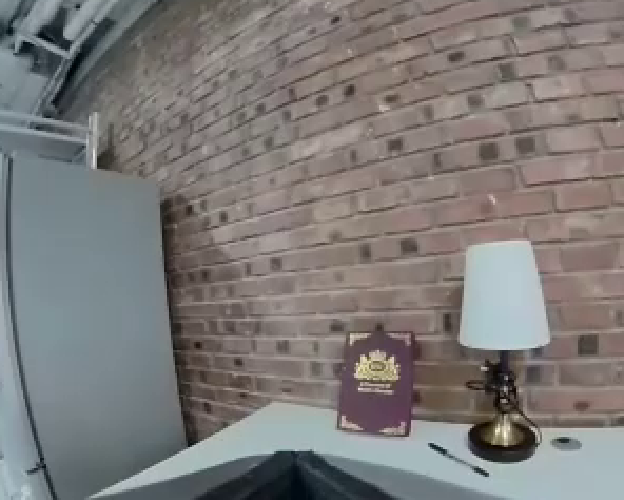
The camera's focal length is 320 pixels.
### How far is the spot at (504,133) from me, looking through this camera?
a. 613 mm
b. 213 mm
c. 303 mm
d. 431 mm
a

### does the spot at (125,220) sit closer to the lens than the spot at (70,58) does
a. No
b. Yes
b

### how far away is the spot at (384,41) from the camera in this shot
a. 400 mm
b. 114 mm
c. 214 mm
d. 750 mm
d

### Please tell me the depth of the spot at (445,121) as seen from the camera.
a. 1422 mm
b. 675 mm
b

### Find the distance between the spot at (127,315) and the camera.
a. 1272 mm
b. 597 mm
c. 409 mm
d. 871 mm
d

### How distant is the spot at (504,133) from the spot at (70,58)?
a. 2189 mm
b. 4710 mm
a

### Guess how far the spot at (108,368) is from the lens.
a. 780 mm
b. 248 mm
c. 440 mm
a

